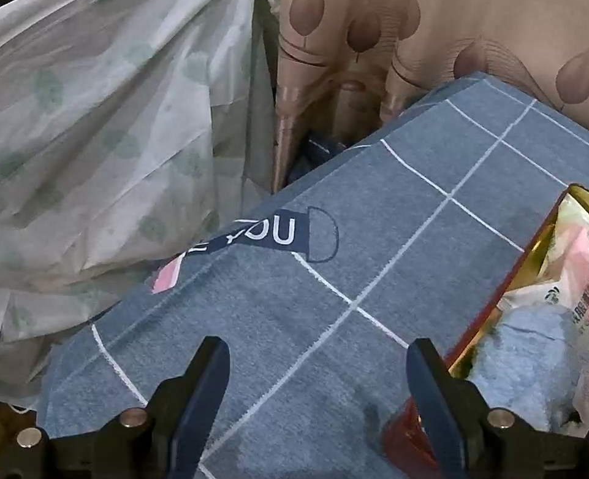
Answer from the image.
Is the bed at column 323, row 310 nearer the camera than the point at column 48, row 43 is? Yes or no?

Yes

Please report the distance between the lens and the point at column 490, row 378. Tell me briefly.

Roughly 157mm from the viewpoint.

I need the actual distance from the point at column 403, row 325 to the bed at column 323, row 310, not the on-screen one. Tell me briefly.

48mm

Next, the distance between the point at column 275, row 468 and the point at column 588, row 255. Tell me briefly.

224mm or so.

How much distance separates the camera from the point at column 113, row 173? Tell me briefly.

552mm.

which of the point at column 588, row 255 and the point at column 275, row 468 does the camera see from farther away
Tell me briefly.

It would be the point at column 588, row 255.

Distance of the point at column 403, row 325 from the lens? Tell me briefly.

I'd say 208mm.

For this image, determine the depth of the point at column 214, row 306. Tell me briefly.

Somewhere near 208mm.

